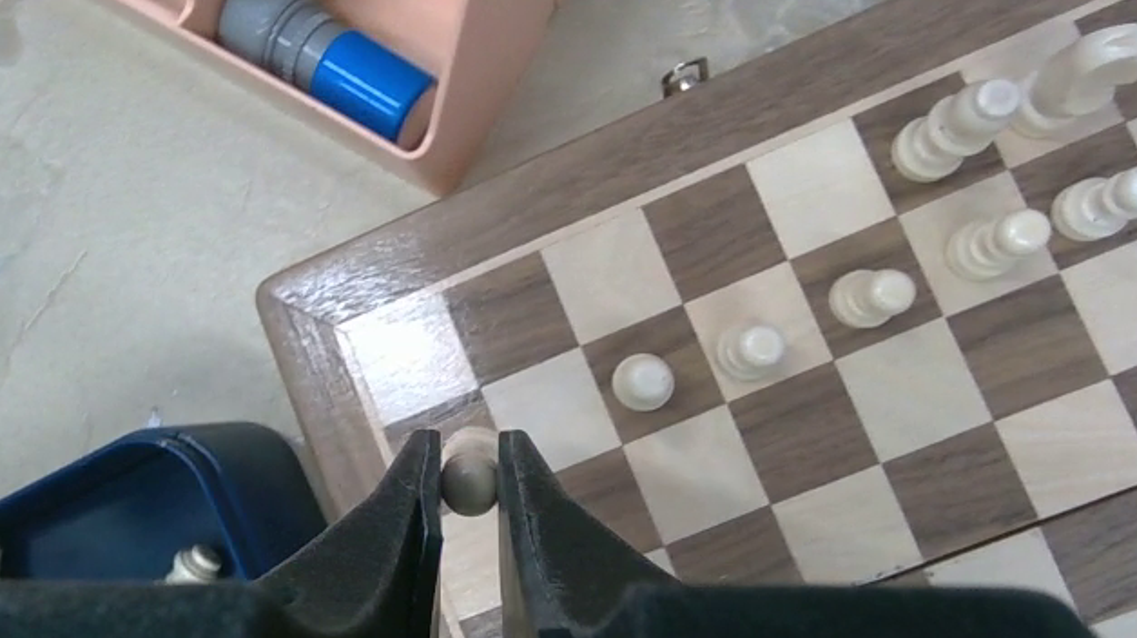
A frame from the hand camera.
The estimated width of the pale pawn seen at column 952, row 135 is 1.5 cm.
Of the two, the pale pawn seen at column 952, row 135 and the dark blue tray, the farther is the dark blue tray.
The pale pawn seen at column 952, row 135 lies at a distance from the checkered square wooden board seen at column 952, row 425 of about 7.5 cm.
